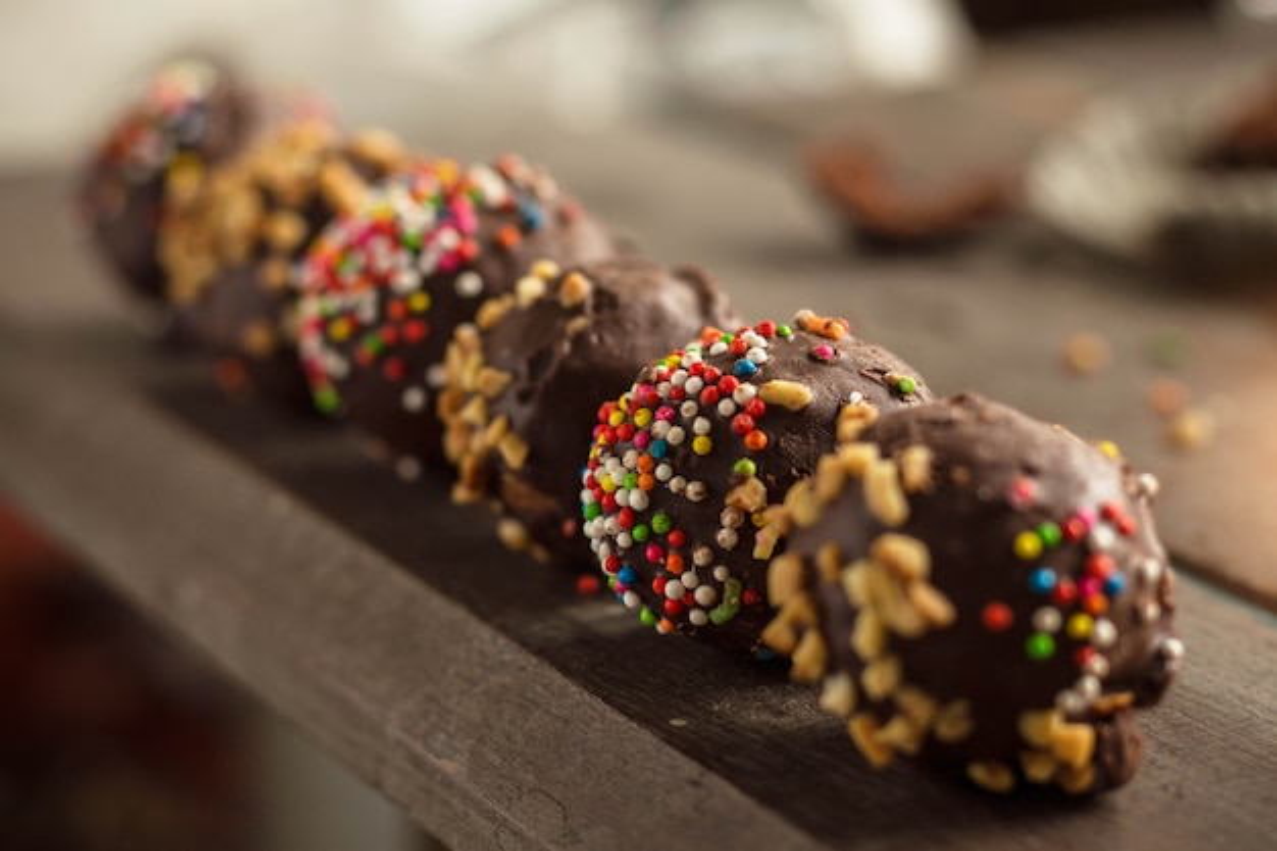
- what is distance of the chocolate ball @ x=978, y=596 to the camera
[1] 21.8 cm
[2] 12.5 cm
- 1
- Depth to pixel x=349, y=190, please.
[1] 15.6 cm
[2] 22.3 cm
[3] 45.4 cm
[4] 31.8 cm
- 4
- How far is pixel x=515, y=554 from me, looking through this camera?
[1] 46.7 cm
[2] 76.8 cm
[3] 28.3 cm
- 3
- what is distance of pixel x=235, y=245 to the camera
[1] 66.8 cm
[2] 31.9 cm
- 2
